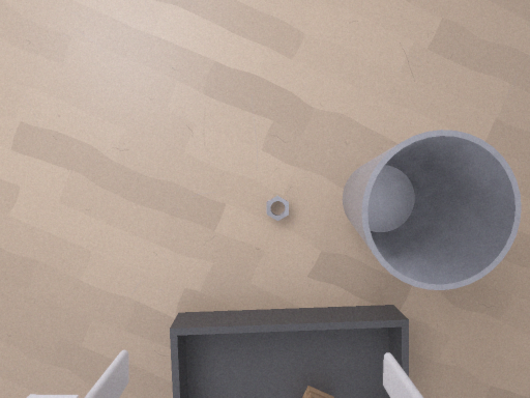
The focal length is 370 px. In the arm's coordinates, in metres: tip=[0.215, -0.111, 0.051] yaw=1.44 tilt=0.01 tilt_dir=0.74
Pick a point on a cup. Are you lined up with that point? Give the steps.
Cup: at (436, 208)
Going straight down, the gripper lands at: (257, 269)
Gap right in the picture ≈ 0.120 m
Gap up in the picture ≈ 0.051 m
Picture right, in the arm's axes = (cos(yaw), sin(yaw)) = (cos(1.44), sin(1.44)) = (0.130, 0.991)
Picture up, in the arm's axes = (-sin(yaw), cos(yaw)) = (-0.991, 0.130)
Move = gap right × picture right + gap up × picture up = 0.120 × (0.130, 0.991) + 0.051 × (-0.991, 0.130) = (-0.035, 0.126) m
New position = tip + move = (0.215, -0.111) + (-0.035, 0.126) = (0.180, 0.015) m
Length of the move = √((-0.035)² + 0.126²) = 0.131 m
Lined up (within 0.02 m)? 0.131 ≥ 0.02, so no
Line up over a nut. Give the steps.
Nut: at (283, 214)
Going straight down, the gripper lands at: (257, 269)
Gap right in the picture ≈ 0.018 m
Gap up in the picture ≈ 0.044 m
Picture right, in the arm's axes = (cos(yaw), sin(yaw)) = (cos(1.44), sin(1.44)) = (0.130, 0.991)
Picture up, in the arm's axes = (-sin(yaw), cos(yaw)) = (-0.991, 0.130)
Move = gap right × picture right + gap up × picture up = 0.018 × (0.130, 0.991) + 0.044 × (-0.991, 0.130) = (-0.041, 0.024) m
New position = tip + move = (0.215, -0.111) + (-0.041, 0.024) = (0.174, -0.087) m
Length of the move = √((-0.041)² + 0.024²) = 0.048 m
Already lined up (within 0.02 m)? 0.048 ≥ 0.02, so no
